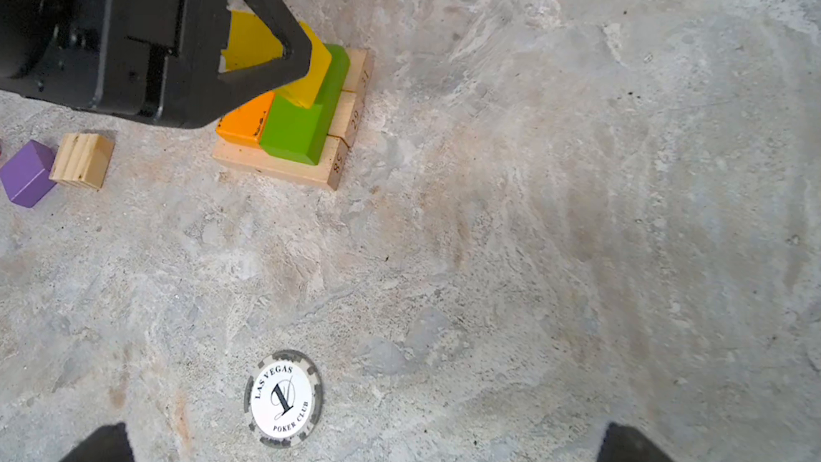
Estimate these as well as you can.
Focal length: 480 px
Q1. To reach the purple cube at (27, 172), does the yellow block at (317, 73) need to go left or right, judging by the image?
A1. left

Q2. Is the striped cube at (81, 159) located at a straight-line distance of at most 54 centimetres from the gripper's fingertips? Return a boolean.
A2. true

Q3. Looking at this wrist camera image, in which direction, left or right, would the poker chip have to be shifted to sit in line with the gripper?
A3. right

